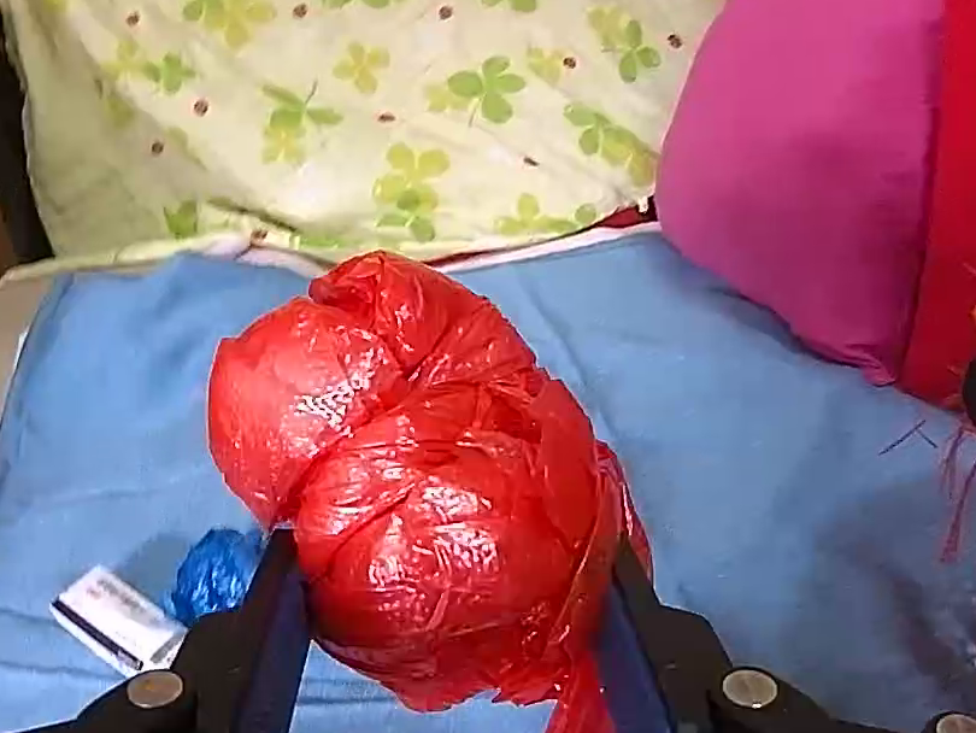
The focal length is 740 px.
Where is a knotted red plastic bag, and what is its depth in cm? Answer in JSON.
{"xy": [453, 498], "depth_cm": 9.8}
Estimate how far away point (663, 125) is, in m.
0.913
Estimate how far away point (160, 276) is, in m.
0.696
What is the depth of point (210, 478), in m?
0.535
